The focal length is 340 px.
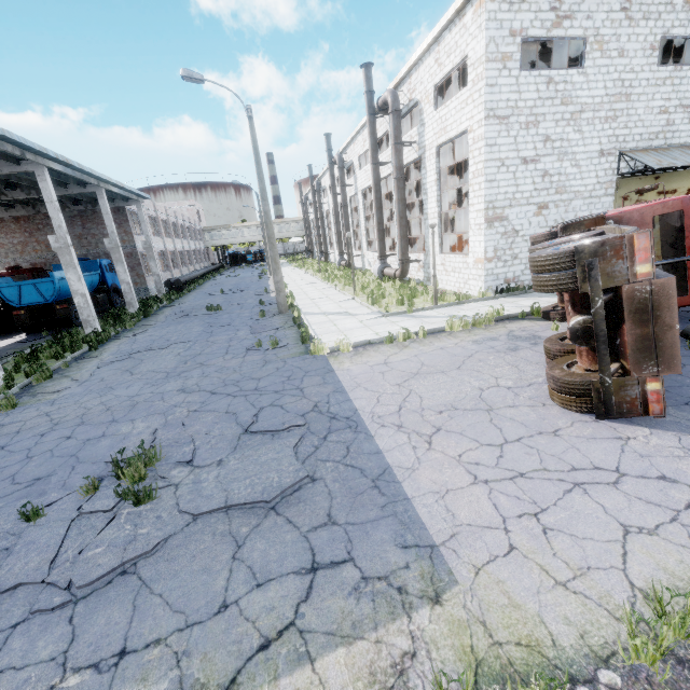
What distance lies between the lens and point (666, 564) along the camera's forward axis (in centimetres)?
321

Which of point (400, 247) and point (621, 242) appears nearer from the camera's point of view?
point (621, 242)

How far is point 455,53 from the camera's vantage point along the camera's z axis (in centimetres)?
1416

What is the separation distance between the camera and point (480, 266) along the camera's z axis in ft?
49.4

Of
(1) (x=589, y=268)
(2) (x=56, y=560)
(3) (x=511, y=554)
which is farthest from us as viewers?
(1) (x=589, y=268)

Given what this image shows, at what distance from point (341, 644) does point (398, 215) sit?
64.8ft

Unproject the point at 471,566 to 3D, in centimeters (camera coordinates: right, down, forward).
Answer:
(125, 219, 341)

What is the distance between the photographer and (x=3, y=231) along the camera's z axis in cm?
2658

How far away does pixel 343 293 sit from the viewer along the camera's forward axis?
2084 centimetres

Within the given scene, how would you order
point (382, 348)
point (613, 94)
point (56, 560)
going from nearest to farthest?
point (56, 560) → point (382, 348) → point (613, 94)

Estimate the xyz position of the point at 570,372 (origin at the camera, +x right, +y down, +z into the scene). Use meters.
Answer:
(3.85, 0.47, 5.88)

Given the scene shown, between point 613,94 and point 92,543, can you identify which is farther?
point 613,94

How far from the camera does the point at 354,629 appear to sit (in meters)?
2.99

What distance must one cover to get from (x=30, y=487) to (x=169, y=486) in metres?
2.45

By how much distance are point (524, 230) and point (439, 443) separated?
1298 cm

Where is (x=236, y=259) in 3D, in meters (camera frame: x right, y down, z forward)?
(-23.04, -18.23, 73.38)

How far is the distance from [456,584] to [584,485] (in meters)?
2.19

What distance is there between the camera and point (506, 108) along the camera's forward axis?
13.2 m

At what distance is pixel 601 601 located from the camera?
2.97 metres

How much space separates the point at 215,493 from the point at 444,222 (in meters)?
17.9

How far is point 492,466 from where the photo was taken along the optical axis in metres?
4.76

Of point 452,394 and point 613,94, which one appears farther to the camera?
point 613,94

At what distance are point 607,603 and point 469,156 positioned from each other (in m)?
15.6
